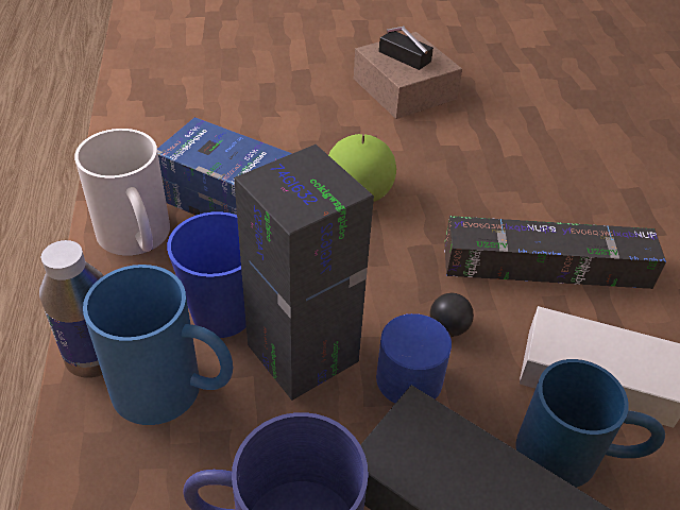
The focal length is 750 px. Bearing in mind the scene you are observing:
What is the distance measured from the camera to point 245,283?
2.003ft

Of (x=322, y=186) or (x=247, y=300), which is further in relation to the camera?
(x=247, y=300)

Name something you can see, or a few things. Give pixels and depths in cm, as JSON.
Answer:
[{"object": "bottle", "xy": [68, 303], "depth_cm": 58.3}, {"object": "ball", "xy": [453, 312], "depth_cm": 66.6}, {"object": "cylinder", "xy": [412, 356], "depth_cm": 60.5}, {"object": "cup", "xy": [210, 255], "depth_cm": 68.5}]

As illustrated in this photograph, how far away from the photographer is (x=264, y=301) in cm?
59.2

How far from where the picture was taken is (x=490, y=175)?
85.9cm

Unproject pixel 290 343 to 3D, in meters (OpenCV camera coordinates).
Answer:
(-0.038, 0.069, 0.582)

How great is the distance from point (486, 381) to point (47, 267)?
0.374 meters

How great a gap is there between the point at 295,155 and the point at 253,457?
0.717 feet

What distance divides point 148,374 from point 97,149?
0.878 ft

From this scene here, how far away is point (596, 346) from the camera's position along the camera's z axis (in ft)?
2.116

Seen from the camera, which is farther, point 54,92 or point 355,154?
point 54,92

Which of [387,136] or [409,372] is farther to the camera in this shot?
[387,136]

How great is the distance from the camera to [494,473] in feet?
1.782

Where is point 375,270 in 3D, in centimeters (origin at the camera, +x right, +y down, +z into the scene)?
(3.5, 1.5, 74.8)

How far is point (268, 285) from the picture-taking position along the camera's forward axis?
1.870 ft

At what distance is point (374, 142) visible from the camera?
782 millimetres

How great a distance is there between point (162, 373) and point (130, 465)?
8.2 centimetres

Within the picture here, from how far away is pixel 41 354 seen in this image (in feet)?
4.749
